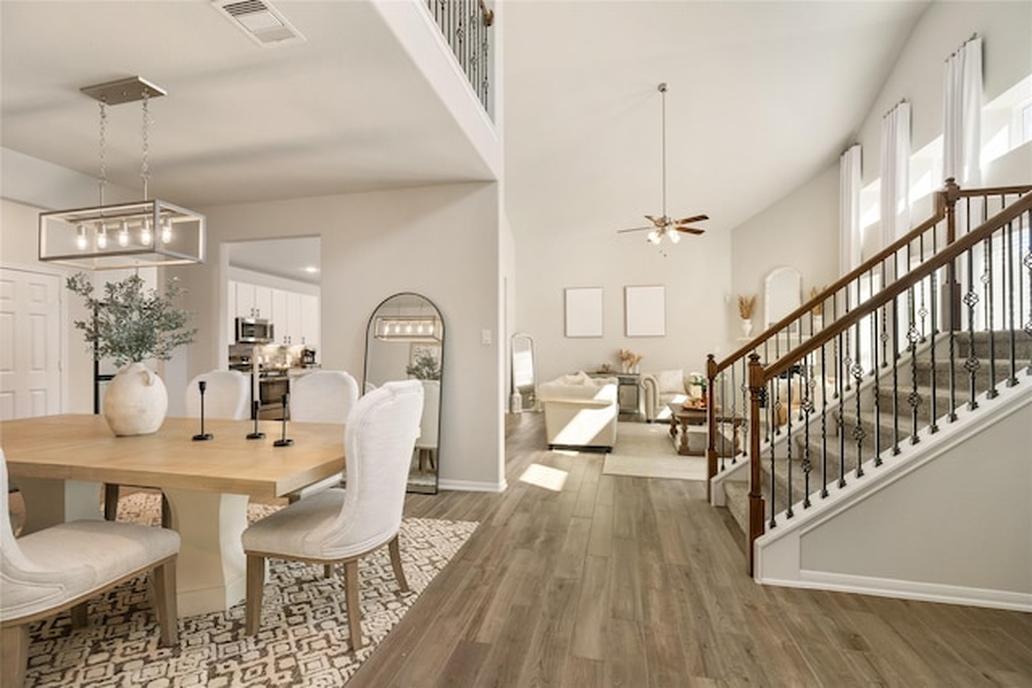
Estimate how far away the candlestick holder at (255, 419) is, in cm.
212.9
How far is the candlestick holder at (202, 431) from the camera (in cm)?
211.3
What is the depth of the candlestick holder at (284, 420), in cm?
196.3
